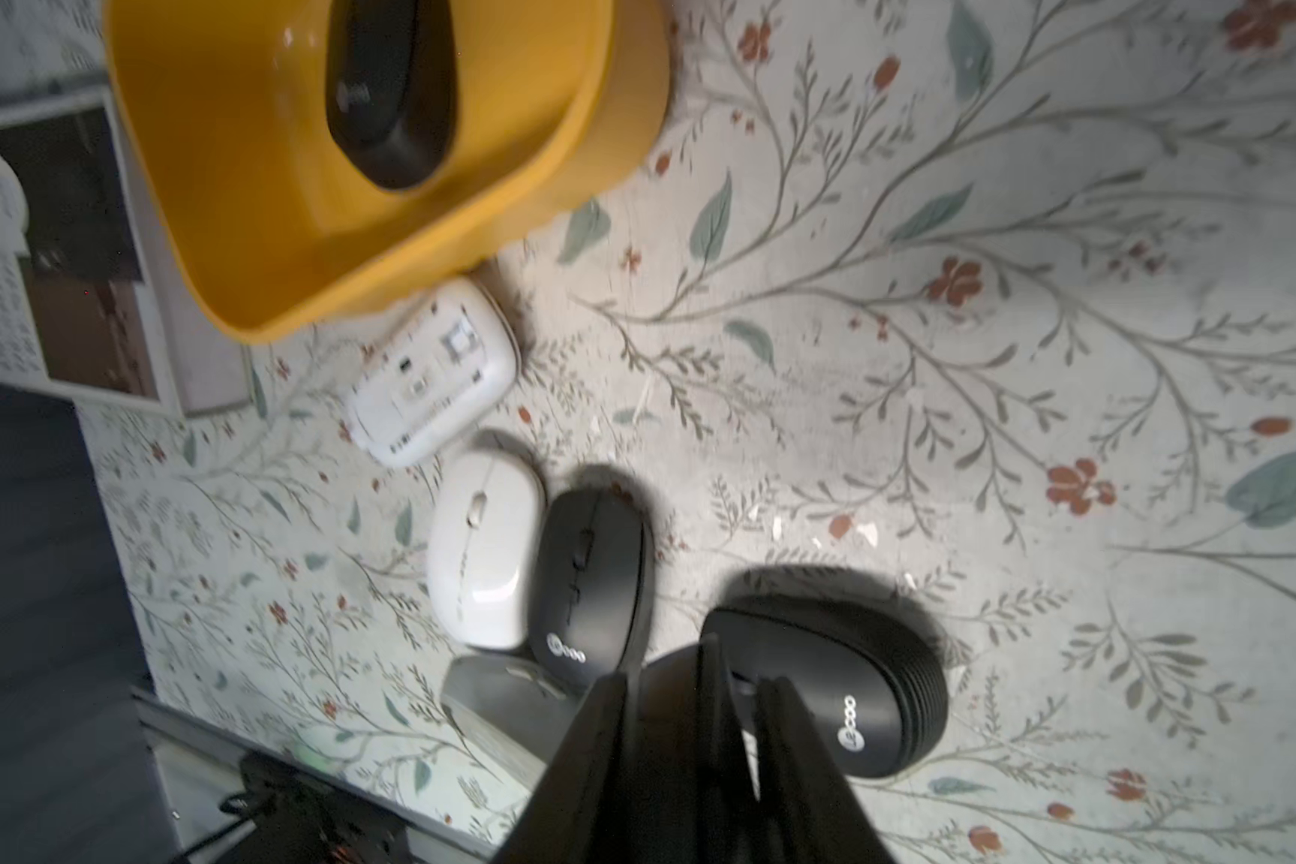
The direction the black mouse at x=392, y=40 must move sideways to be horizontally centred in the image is right.
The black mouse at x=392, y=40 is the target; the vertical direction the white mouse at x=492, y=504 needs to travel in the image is up.
